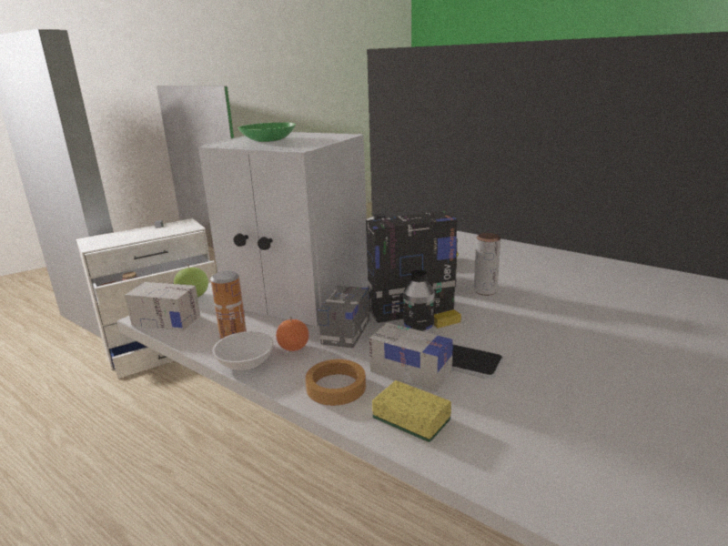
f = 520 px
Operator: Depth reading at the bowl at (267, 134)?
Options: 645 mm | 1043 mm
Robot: 1043 mm
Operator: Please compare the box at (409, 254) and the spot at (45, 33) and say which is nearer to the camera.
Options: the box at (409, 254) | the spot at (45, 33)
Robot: the box at (409, 254)
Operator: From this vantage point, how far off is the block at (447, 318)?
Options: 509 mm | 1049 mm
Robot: 1049 mm
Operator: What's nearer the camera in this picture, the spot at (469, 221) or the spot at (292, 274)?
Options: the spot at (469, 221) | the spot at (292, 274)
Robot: the spot at (292, 274)
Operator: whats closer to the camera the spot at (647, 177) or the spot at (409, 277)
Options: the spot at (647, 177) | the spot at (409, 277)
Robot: the spot at (409, 277)
